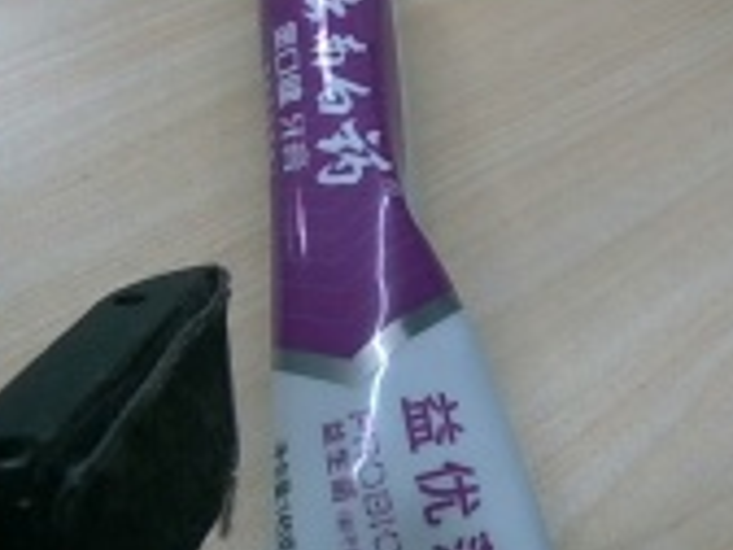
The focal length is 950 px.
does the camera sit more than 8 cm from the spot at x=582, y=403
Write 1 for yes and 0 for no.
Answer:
1
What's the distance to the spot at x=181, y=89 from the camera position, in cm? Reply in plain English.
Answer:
The spot at x=181, y=89 lies at roughly 21.5 cm from the camera.
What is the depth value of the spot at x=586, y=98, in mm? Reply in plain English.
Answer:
Seen from the camera, the spot at x=586, y=98 lies at a depth of 204 mm.
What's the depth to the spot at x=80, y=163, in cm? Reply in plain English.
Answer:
Looking through the camera, the spot at x=80, y=163 is about 20.3 cm away.
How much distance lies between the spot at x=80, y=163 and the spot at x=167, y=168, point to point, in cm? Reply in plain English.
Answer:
The spot at x=80, y=163 and the spot at x=167, y=168 are 1.8 cm apart.
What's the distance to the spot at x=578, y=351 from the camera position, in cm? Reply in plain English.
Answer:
The distance between the lens and the spot at x=578, y=351 is 16.5 cm.
